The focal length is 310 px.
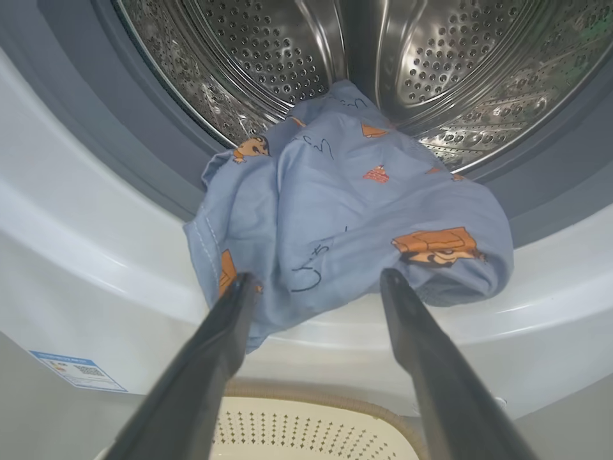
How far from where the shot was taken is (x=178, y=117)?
0.606 feet

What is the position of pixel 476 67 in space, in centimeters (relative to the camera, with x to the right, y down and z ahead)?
(23.1, -22.2, 40.2)

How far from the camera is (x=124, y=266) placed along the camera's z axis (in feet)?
0.680

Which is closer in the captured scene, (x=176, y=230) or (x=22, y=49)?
(x=22, y=49)

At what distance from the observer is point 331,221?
0.488ft

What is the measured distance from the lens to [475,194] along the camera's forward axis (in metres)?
0.153

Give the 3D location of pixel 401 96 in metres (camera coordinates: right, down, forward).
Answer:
(0.137, -0.192, 0.436)

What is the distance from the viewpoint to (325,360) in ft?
0.875

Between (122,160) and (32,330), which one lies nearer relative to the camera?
(122,160)

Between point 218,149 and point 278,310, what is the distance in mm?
114

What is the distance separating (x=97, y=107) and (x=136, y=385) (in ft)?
1.023

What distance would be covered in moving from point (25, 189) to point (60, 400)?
1.121ft

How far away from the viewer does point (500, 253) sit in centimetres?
13.0

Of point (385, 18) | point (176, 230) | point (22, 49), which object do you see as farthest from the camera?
point (385, 18)

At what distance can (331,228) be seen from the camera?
148 mm

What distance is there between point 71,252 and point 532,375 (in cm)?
37.4

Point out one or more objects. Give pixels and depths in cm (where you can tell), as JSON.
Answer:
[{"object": "grey gasket", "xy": [130, 147], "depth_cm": 15.2}, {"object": "steel drum", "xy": [276, 44]}]

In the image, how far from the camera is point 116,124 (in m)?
0.143
